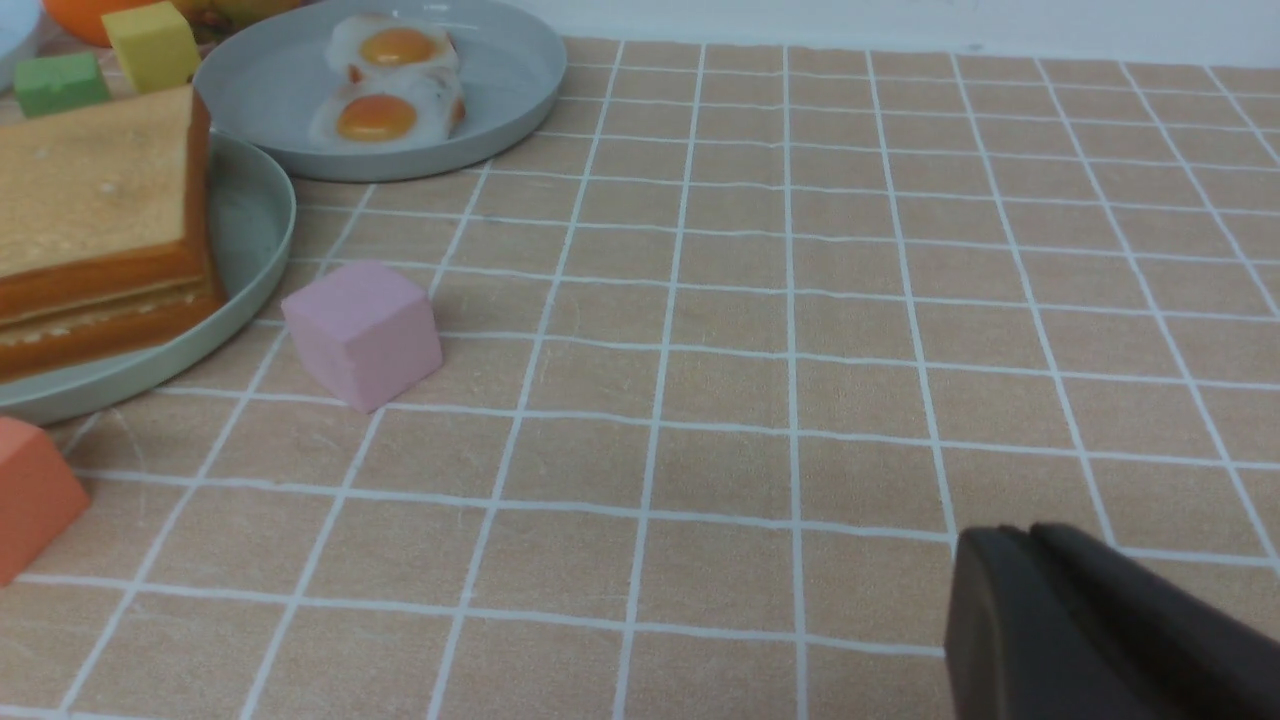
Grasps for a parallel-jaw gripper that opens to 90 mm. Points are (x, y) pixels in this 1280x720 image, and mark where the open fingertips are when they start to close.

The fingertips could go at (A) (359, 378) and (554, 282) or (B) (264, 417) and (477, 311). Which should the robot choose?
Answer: B

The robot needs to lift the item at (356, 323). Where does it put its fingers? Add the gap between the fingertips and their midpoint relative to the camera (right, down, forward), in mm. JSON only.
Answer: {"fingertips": [[269, 363], [471, 338]], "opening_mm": 70, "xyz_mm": [-103, -9, 328]}

